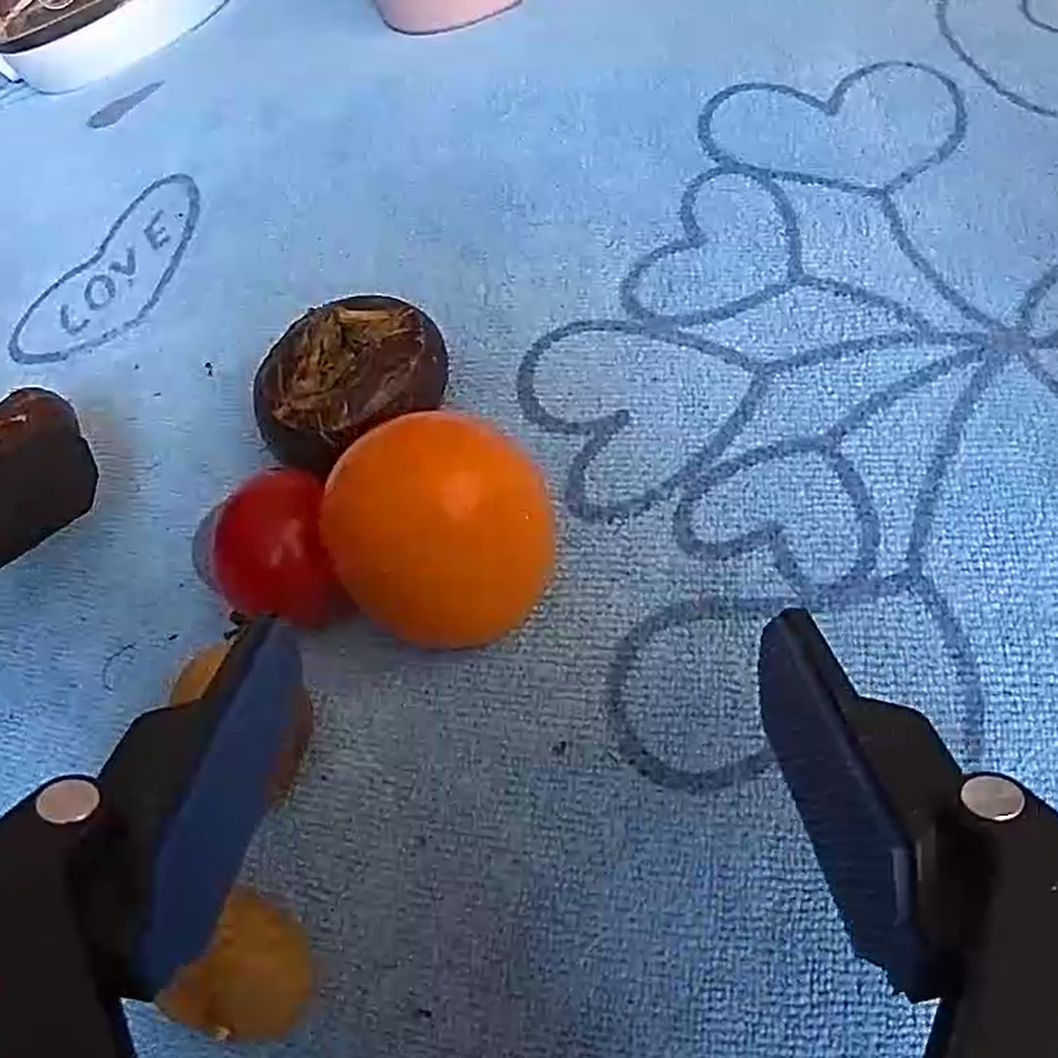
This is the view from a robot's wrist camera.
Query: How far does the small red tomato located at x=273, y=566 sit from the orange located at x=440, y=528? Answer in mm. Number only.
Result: 37
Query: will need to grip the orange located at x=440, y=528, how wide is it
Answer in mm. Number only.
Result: 35
